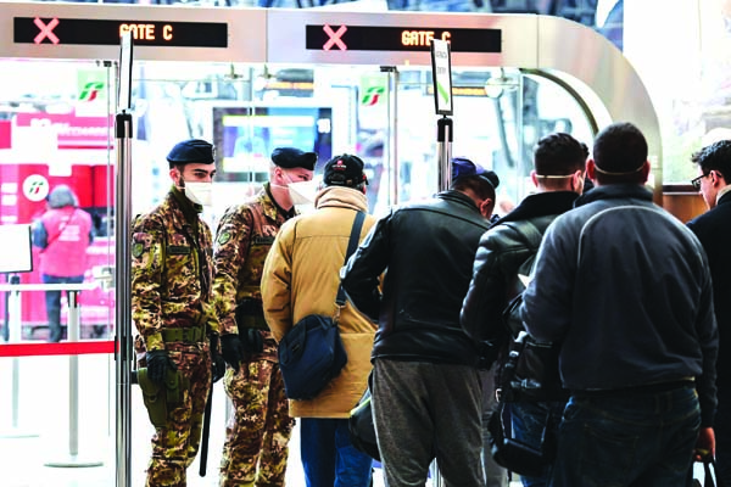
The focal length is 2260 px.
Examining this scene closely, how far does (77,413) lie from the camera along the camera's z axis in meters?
13.6

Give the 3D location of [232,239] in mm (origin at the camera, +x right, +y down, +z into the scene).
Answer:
(-593, -19, 10054)

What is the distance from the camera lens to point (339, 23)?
41.2 ft

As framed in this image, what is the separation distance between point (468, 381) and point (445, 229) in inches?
21.4

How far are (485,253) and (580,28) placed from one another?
6.67 metres

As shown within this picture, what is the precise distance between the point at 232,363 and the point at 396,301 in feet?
6.22

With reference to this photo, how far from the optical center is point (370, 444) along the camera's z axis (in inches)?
324

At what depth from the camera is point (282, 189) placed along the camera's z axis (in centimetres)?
1028

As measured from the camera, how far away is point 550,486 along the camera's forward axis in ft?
21.4

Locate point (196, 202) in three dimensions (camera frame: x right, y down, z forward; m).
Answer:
(-0.72, -0.17, 9.66)

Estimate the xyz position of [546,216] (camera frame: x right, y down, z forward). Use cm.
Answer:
(57, -9, 714)

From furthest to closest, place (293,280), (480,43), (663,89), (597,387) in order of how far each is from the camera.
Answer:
(663,89) → (480,43) → (293,280) → (597,387)

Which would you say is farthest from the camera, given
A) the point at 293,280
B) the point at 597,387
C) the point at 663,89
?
the point at 663,89

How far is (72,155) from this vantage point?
1462 centimetres

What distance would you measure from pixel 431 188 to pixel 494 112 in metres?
0.74

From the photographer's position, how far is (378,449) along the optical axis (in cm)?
820

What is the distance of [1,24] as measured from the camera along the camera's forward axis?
40.4ft

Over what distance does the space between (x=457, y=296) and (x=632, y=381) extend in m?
1.83

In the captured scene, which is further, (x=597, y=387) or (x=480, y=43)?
(x=480, y=43)

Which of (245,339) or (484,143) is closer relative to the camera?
(245,339)

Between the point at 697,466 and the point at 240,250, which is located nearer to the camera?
the point at 240,250

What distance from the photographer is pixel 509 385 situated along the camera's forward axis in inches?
265

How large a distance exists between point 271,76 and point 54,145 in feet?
6.94
